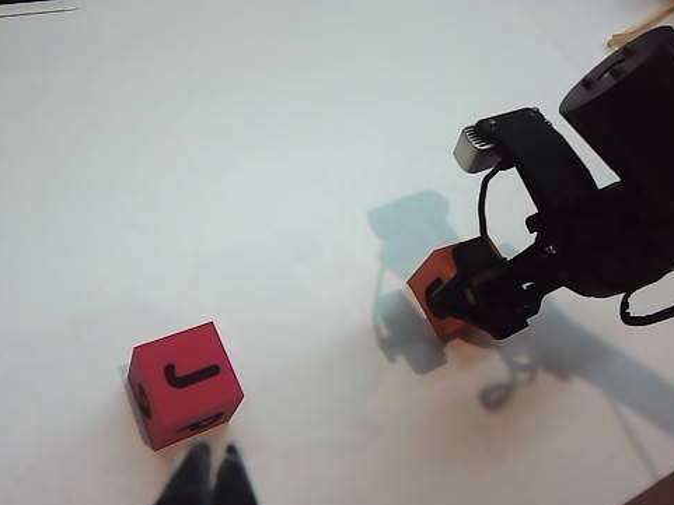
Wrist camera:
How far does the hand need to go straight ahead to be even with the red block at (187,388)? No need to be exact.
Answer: 211 mm
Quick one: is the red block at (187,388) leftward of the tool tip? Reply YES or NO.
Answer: YES
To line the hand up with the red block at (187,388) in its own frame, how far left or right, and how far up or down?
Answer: left 46 mm and down 190 mm
